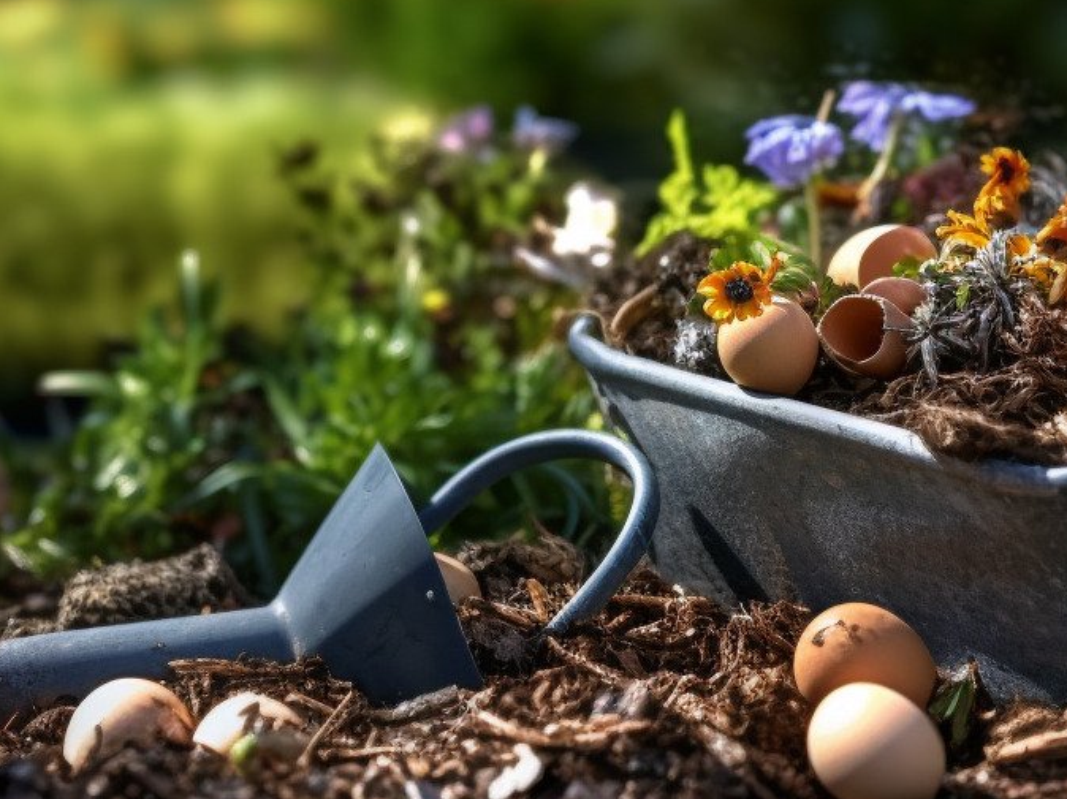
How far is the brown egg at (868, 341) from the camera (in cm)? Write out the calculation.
Endpoints: (817, 324), (908, 324)
True size ≈ 11.7 cm
Apparent size = 908 - 817 = 91 px
Focal length ≈ 2080 px
Depth = focal length · true size / apparent size = 2080 · 11.7 / 91 = 267.4 cm
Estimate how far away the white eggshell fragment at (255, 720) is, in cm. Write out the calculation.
Endpoints: (196, 726), (304, 726)
True size ≈ 12.6 cm
Apparent size = 304 - 196 = 108 px
Depth = focal length · true size / apparent size = 2080 · 12.6 / 108 = 242.7 cm
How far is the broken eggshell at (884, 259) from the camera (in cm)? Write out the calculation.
Endpoints: (825, 274), (924, 232)
True size ≈ 14.9 cm
Apparent size = √((924 - 825)² + (274 - 232)²) = 108 px
Depth = focal length · true size / apparent size = 2080 · 14.9 / 108 = 287.0 cm
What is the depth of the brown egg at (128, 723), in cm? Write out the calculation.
Endpoints: (62, 752), (193, 716)
True size ≈ 16.0 cm
Apparent size = √((193 - 62)² + (752 - 716)²) = 136 px
Depth = focal length · true size / apparent size = 2080 · 16.0 / 136 = 244.7 cm
